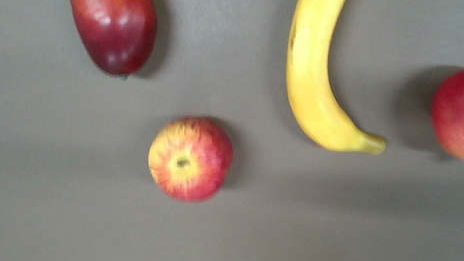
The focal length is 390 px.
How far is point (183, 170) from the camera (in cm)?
32.5
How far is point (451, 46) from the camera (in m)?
0.337
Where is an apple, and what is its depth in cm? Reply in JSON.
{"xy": [190, 158], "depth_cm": 32.3}
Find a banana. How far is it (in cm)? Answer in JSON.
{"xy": [321, 41], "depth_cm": 31.3}
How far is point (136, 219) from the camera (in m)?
0.414
